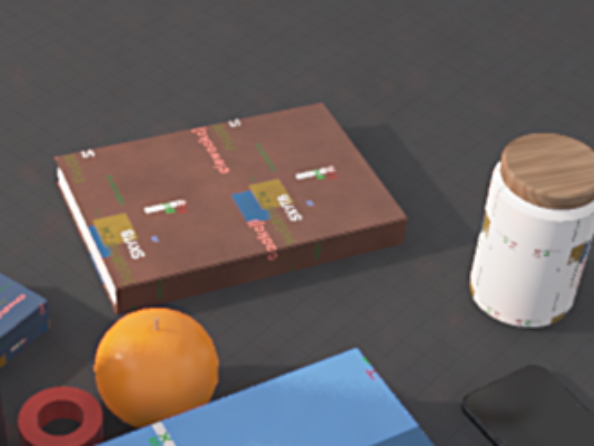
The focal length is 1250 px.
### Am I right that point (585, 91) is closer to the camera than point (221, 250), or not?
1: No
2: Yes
1

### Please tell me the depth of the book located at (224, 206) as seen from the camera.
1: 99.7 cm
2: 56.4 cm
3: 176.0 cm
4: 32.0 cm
1

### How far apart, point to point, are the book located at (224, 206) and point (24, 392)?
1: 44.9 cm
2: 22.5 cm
2

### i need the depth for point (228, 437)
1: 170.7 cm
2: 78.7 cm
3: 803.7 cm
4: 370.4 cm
2

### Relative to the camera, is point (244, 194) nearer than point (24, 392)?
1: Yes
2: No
2

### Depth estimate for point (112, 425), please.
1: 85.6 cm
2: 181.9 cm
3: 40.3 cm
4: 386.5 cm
1

